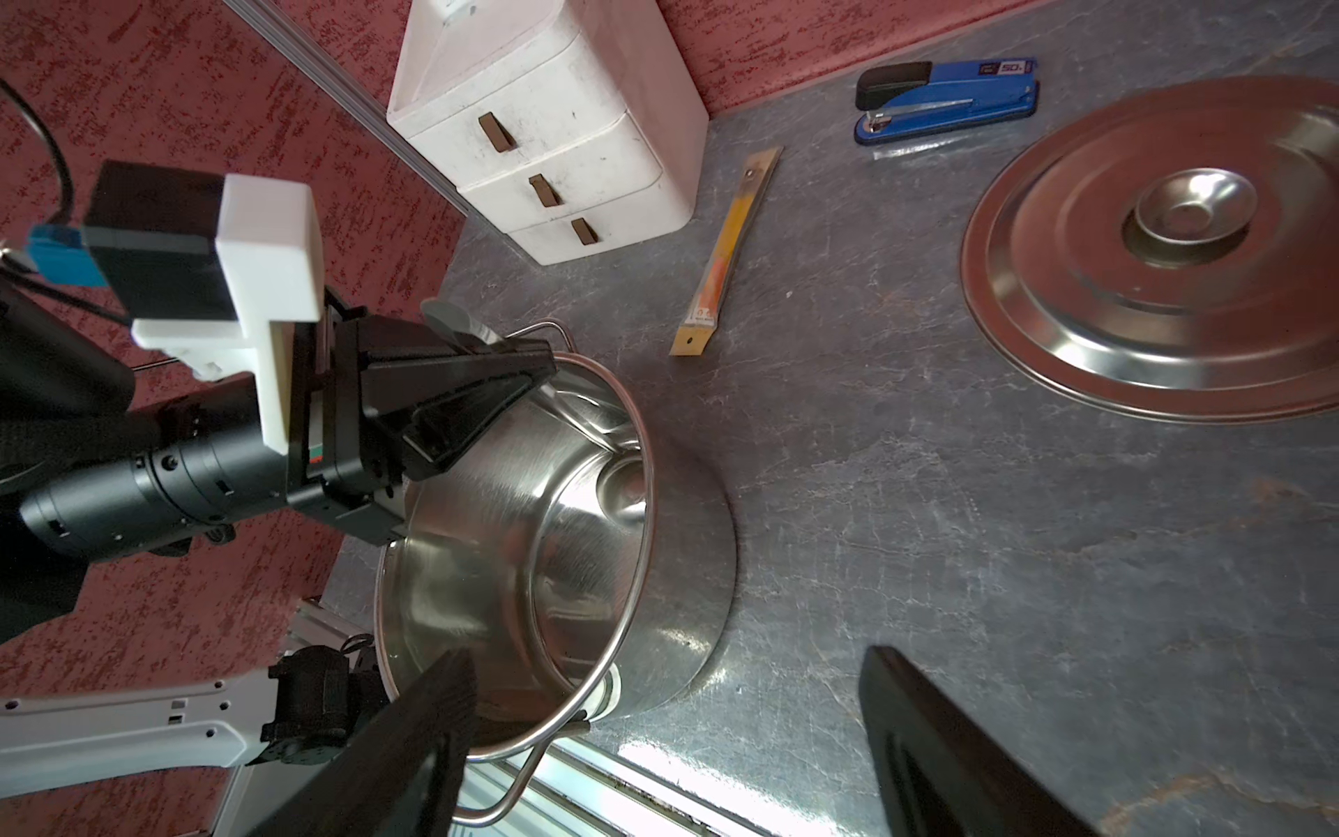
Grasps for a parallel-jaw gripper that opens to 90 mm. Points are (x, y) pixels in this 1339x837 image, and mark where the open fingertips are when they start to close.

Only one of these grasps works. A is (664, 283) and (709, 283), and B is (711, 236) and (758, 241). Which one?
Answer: B

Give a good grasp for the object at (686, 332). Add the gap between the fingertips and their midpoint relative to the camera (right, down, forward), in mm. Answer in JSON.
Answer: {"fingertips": [[693, 279], [757, 252]], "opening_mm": 78, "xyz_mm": [72, -155, 534]}

